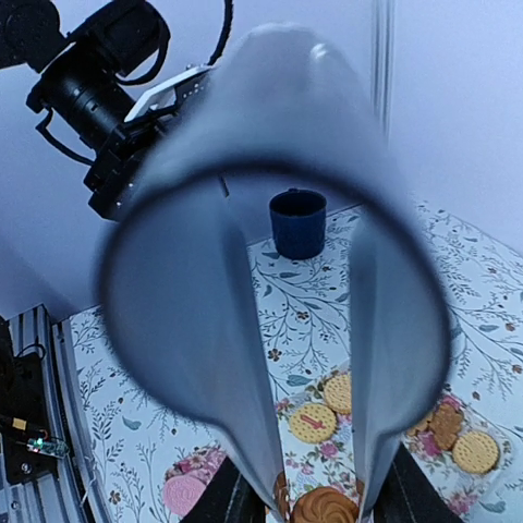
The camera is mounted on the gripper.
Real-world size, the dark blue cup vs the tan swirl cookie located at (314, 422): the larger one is the dark blue cup.
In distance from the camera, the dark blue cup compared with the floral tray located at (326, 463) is farther.
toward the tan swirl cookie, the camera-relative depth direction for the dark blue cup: closer
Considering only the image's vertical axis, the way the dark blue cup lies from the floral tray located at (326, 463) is up.
